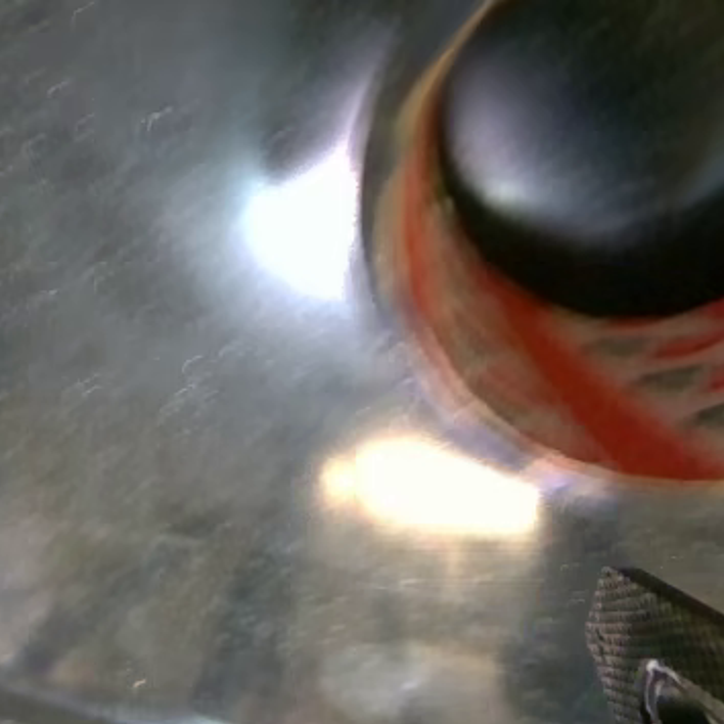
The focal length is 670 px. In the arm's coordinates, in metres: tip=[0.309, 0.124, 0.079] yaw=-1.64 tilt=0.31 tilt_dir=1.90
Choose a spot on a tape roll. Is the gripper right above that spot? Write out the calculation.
Tape roll: at (598, 389)
Where the gripper would land: (385, 324)
Error right in the picture ~ 0.042 m
Error up in the picture ~ 0.012 m (measured parallel to the ground, though from here the point appears below the landing spot)
Picture right, in the arm's axes = (cos(yaw), sin(yaw)) = (cos(-1.64), sin(-1.64)) = (-0.069, -0.998)
Picture up, in the arm's axes = (-sin(yaw), cos(yaw)) = (0.998, -0.069)
Move = error right * picture right + error up * picture up = 0.042 * (-0.069, -0.998) + 0.012 * (0.998, -0.069) = (0.009, -0.043) m
Target = tip + move = (0.309, 0.124) + (0.009, -0.043) = (0.318, 0.081) m
Length of the move = sqrt(0.009**2 + (-0.043)**2) = 0.044 m
Lined up (within 0.02 m)? 0.044 >= 0.02, so no
